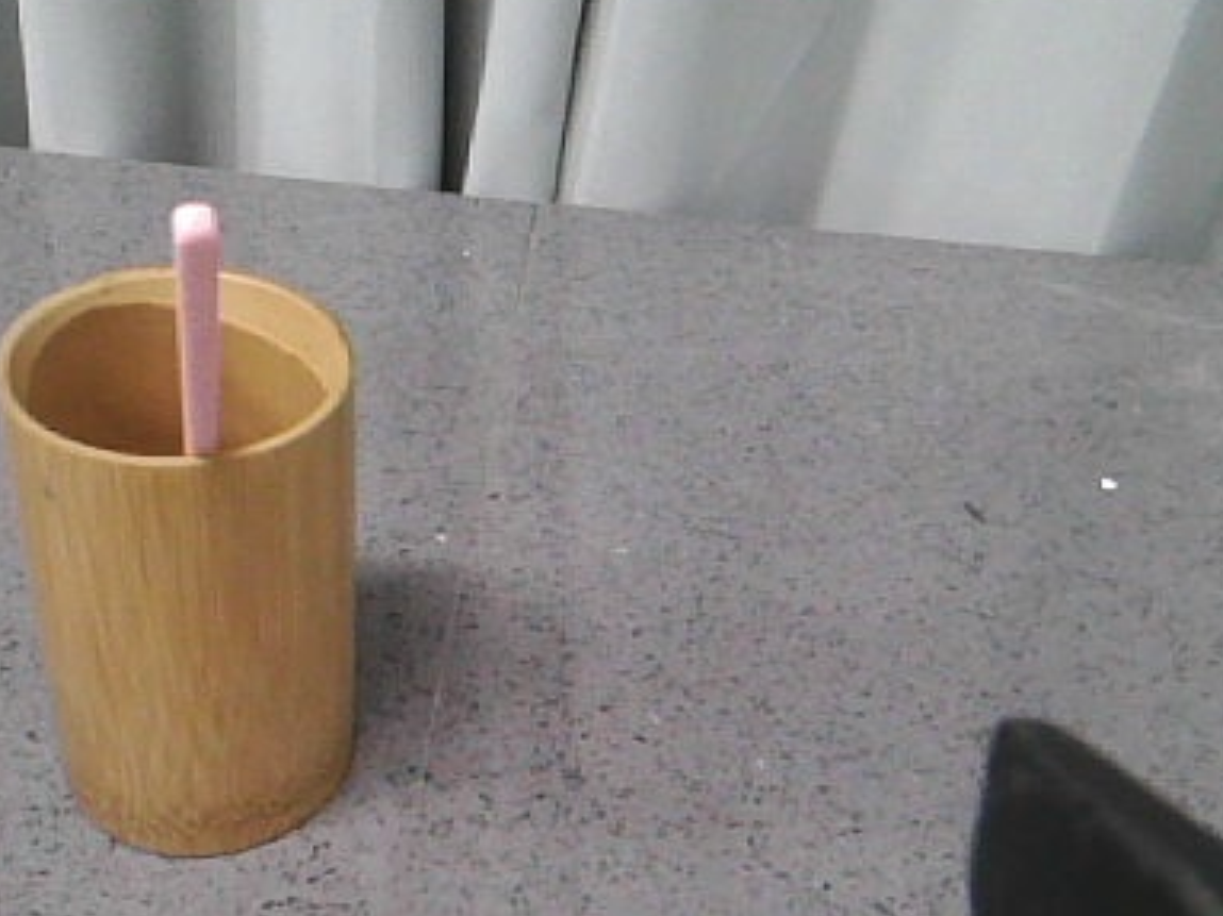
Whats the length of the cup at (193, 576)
145 millimetres.
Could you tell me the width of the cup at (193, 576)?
74 millimetres.
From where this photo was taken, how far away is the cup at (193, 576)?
344 millimetres.
